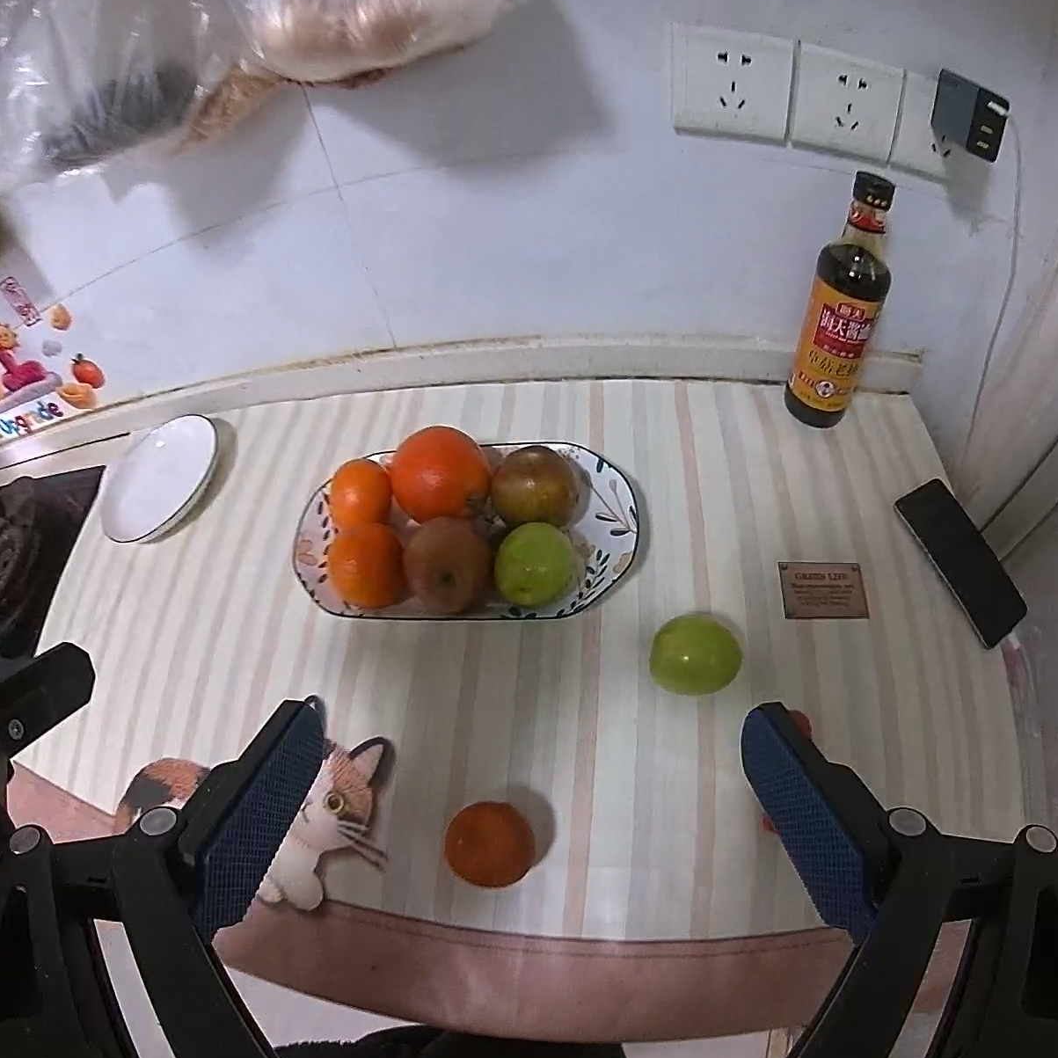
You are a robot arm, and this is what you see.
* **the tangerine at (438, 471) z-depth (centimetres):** 38.4
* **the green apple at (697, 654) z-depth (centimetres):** 32.5
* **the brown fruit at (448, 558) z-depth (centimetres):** 35.0
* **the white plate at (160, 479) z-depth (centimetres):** 52.1
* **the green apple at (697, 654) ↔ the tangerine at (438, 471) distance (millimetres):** 217
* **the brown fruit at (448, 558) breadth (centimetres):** 5.8
